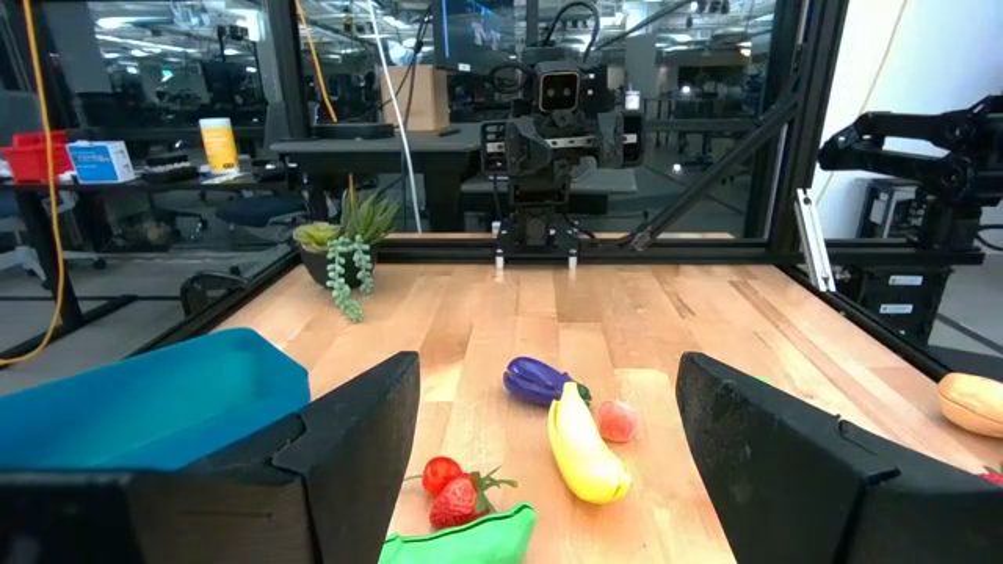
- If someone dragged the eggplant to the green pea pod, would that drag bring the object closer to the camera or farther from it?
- Closer
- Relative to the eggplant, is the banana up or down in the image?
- Down
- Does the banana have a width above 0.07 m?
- No
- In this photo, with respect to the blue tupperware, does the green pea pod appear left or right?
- Right
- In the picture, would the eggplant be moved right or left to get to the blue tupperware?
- Left
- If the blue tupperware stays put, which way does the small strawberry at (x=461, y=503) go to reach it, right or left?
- Left
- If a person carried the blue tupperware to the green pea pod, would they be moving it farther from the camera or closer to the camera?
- Closer
